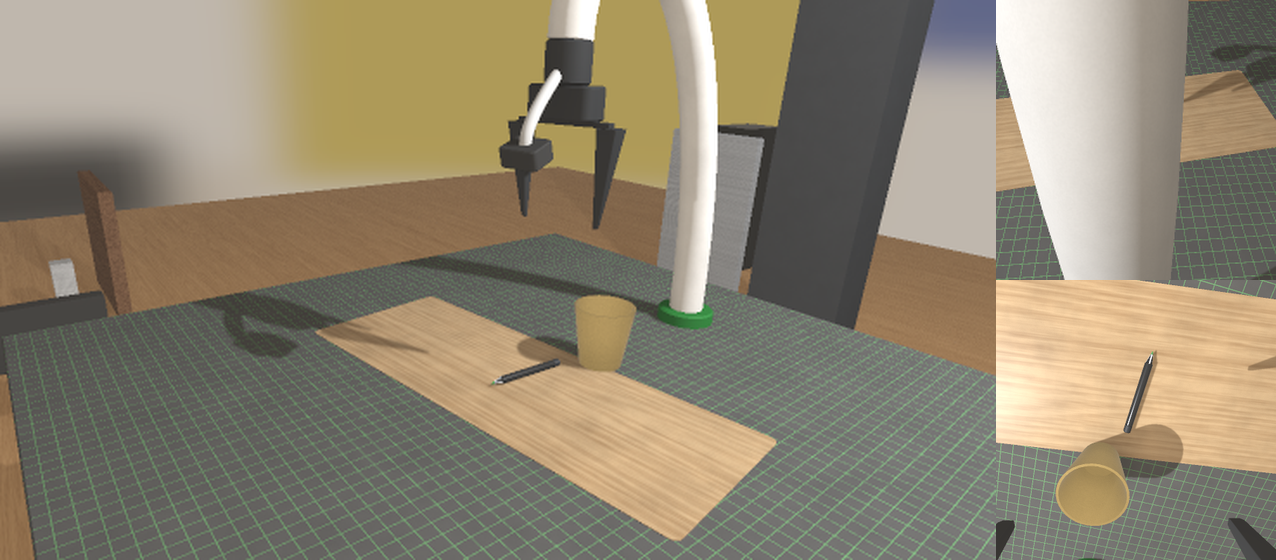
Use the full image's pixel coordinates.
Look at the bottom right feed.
Sideways adjustment for the cup? Roughly is fine.
4 centimetres left
State the gripper-frame displacement from the fingertips to the pen. Roughly is fine.
2 centimetres right, 2 centimetres up and 20 centimetres forward
what is distance of the cup to the camera
Roughly is fine.
Approx. 31 centimetres
